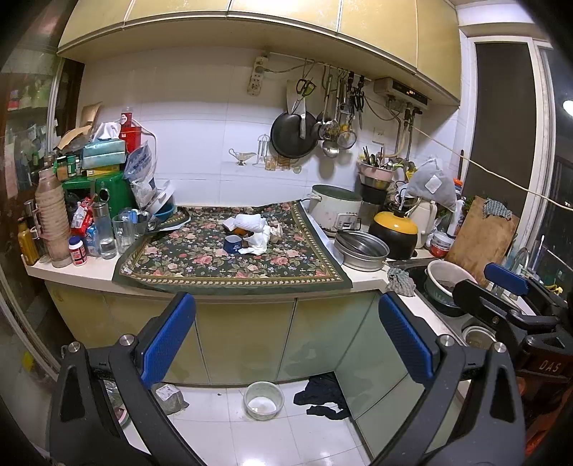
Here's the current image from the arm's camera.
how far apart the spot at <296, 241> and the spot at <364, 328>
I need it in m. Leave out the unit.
0.475

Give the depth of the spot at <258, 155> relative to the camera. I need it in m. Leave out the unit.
1.000

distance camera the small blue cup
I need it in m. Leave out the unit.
0.744

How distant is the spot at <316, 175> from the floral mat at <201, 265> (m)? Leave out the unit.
0.742

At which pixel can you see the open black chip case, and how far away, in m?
Not found.

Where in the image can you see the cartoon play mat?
Cartoon play mat not found.

